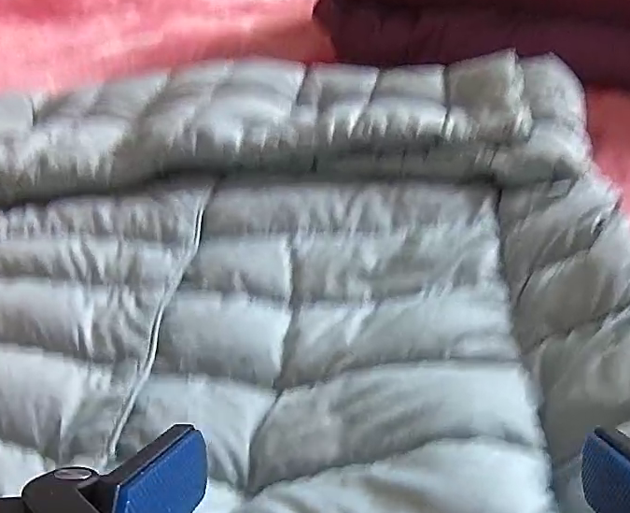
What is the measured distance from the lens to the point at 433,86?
46.0 cm

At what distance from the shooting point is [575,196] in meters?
0.335

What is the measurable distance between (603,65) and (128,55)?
1.742ft

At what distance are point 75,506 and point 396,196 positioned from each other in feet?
0.976

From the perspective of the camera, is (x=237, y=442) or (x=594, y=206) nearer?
(x=237, y=442)

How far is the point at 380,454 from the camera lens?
22.4cm

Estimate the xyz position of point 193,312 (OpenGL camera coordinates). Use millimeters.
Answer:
(-51, -23, -286)

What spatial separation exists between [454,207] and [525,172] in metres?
0.048

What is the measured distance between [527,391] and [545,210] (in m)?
0.120

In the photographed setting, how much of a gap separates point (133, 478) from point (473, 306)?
0.202m

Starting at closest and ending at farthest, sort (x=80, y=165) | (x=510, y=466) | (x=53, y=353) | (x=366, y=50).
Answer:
(x=510, y=466)
(x=53, y=353)
(x=80, y=165)
(x=366, y=50)

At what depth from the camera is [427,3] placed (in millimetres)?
604

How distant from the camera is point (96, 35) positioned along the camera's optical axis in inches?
34.87

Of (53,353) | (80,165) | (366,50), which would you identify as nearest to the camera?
(53,353)

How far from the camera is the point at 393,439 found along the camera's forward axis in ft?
0.739

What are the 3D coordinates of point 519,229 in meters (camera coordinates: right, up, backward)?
(0.098, 0.014, -0.324)

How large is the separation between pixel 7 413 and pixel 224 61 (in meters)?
0.545

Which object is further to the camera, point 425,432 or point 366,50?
point 366,50

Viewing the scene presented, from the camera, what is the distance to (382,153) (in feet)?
1.282

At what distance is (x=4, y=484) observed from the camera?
0.216 metres

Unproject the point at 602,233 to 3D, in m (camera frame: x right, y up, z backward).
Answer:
(0.129, 0.012, -0.294)

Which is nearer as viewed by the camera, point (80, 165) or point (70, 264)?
point (70, 264)

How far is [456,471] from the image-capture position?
0.206 meters
